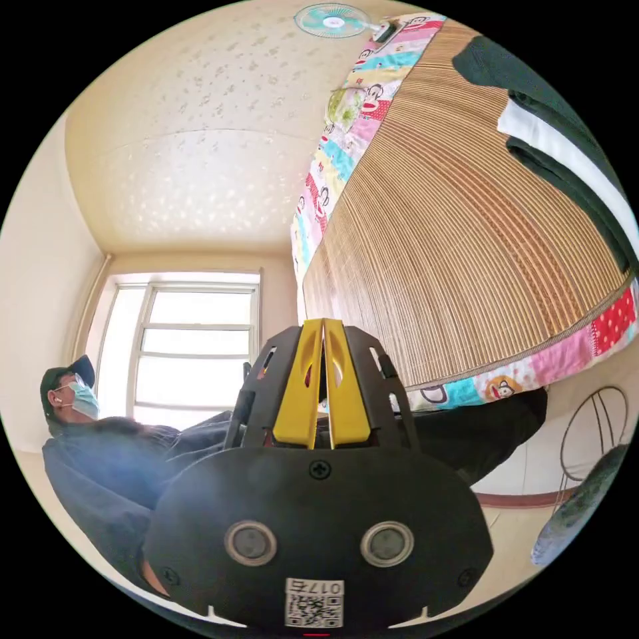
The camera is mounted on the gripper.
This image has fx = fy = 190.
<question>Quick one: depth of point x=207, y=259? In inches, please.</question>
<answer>76.9 in</answer>
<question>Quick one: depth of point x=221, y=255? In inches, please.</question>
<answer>79.3 in</answer>
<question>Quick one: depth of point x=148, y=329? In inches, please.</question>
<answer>66.9 in</answer>
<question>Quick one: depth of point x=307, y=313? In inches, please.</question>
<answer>51.5 in</answer>
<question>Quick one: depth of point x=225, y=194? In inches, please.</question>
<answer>54.3 in</answer>
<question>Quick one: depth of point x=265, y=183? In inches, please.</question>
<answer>53.6 in</answer>
